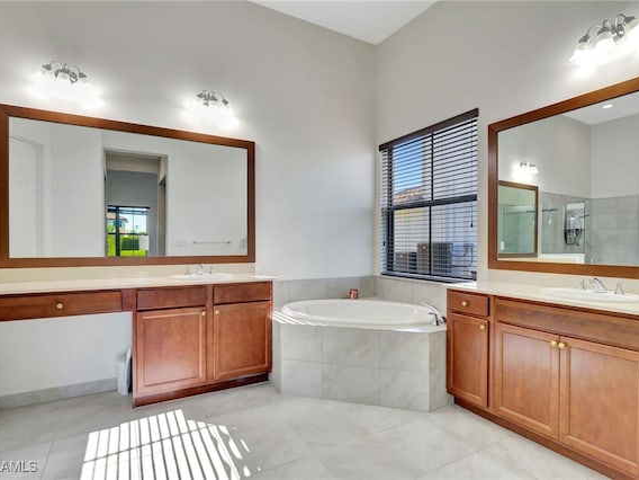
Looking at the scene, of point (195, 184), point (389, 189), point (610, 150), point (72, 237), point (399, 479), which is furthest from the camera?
point (389, 189)

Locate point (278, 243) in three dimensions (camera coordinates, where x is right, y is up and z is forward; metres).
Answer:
(-0.39, -0.04, 3.34)

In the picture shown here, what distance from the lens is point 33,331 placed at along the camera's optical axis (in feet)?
8.07

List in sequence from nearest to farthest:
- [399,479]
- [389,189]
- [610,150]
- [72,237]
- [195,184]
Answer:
[399,479] → [610,150] → [72,237] → [195,184] → [389,189]

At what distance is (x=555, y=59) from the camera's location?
2.30 metres

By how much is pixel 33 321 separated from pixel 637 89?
4.02 meters

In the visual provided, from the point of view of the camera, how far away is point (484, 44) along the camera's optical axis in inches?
109

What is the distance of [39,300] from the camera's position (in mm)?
2078

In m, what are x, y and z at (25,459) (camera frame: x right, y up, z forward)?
(-1.54, -1.15, 1.85)

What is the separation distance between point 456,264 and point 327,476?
2.03 m

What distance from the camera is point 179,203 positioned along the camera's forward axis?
2932mm

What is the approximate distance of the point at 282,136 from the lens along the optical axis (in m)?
3.38

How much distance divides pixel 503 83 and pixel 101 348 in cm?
361

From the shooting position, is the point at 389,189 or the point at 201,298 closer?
the point at 201,298

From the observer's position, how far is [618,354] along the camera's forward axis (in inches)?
64.0

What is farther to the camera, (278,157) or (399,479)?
(278,157)

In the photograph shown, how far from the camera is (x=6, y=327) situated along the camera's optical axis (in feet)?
7.82

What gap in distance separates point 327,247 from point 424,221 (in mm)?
987

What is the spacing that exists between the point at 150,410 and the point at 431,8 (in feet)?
13.1

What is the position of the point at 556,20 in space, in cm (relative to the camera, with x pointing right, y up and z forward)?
(154, 142, 230)

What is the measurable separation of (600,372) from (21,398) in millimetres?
3499

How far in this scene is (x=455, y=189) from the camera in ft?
10.2
